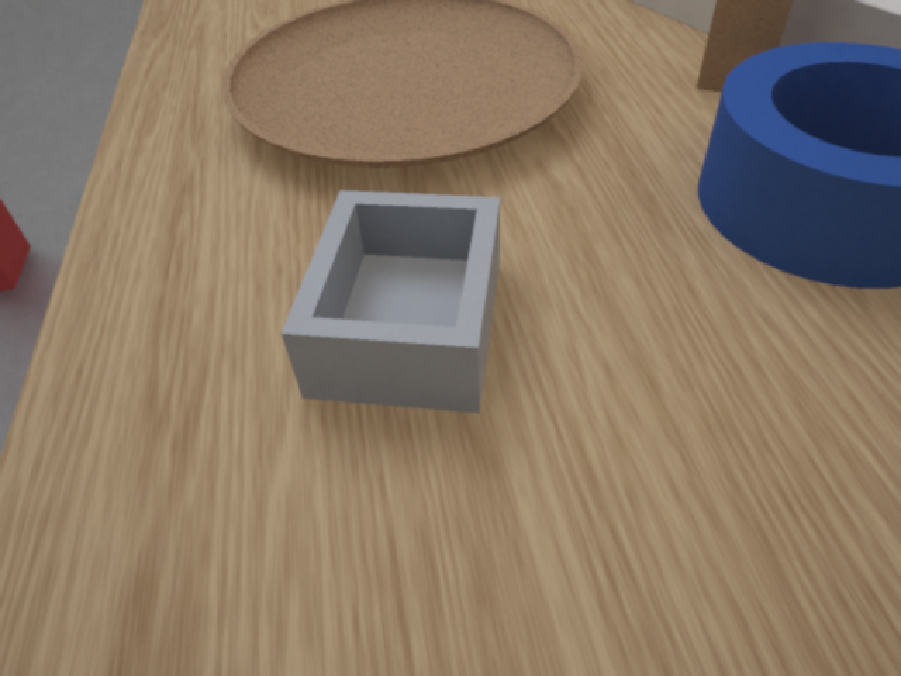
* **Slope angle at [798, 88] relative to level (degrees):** 90 degrees
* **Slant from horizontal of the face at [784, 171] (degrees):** 90 degrees
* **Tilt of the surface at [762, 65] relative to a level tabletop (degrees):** 0 degrees
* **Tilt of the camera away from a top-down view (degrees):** 43 degrees
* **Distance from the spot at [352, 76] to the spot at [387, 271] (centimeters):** 18 centimetres
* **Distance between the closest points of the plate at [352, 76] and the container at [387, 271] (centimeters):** 5 centimetres
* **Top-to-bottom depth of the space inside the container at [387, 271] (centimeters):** 3 centimetres
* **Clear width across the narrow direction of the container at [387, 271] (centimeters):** 5 centimetres
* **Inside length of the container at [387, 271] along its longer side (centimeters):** 6 centimetres
